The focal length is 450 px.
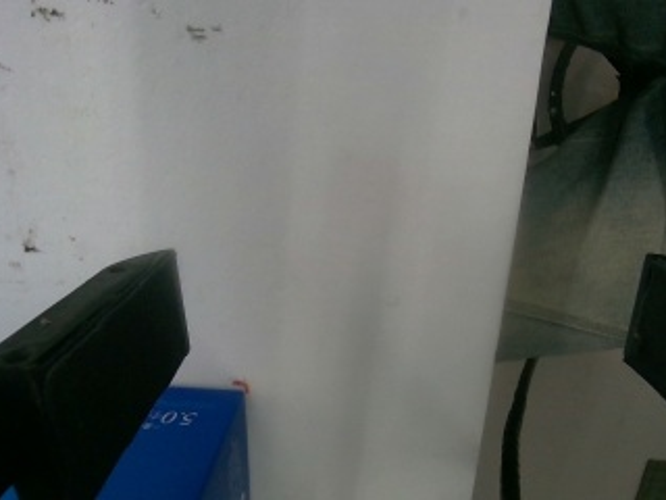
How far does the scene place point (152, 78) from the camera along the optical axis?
217 mm

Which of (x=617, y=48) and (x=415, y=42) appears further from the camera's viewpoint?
(x=617, y=48)

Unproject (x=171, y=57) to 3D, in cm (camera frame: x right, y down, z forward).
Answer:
(-7.5, -9.0, 21.4)

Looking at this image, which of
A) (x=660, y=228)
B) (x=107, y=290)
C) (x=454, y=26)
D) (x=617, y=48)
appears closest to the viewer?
(x=107, y=290)

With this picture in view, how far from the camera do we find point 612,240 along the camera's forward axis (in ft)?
1.073

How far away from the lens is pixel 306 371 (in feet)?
0.844

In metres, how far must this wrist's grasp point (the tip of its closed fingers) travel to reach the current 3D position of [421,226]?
0.122

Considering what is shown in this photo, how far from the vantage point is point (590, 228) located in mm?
333

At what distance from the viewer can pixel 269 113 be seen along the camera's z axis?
0.218m

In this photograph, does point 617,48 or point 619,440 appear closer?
point 617,48

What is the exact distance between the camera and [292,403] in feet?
0.865

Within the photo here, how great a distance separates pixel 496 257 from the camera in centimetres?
23.1

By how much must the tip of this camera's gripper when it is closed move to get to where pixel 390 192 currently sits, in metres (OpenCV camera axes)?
(0.012, -0.035, 0.114)

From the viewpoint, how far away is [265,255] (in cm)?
23.9

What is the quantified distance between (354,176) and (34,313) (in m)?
0.193

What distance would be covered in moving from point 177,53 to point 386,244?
0.135 m

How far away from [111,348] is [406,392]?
212 millimetres

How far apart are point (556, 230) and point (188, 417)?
0.952 ft

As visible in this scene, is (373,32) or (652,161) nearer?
(373,32)

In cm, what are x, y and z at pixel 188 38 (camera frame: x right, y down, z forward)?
(-6.6, -9.8, 21.1)

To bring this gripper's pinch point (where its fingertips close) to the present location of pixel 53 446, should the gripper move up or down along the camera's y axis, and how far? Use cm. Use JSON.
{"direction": "down", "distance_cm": 1.9}

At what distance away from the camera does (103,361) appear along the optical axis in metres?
0.070

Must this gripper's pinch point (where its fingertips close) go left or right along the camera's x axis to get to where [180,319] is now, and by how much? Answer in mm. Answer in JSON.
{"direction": "left", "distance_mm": 48}

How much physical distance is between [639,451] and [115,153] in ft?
4.032

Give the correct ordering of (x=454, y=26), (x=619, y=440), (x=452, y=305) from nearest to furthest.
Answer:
1. (x=454, y=26)
2. (x=452, y=305)
3. (x=619, y=440)

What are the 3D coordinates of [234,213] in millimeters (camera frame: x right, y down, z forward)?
(-50, -19, 233)

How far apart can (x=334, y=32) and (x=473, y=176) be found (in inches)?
3.73
